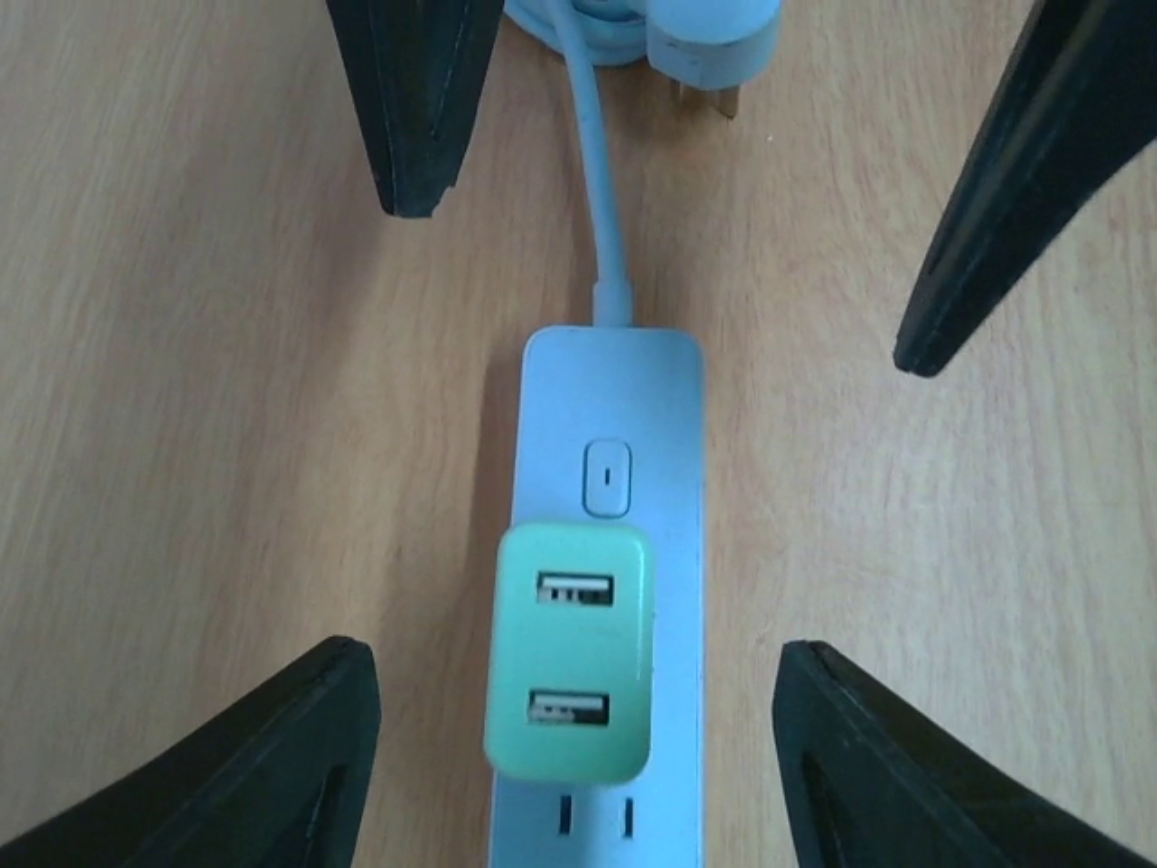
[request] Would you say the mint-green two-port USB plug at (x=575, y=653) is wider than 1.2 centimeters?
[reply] Yes.
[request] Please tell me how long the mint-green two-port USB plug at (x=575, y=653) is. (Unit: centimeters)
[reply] 3.9 centimeters.
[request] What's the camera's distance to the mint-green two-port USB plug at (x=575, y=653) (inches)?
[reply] Roughly 4.3 inches from the viewpoint.
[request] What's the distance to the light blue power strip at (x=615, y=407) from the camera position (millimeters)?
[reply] Close to 167 millimeters.
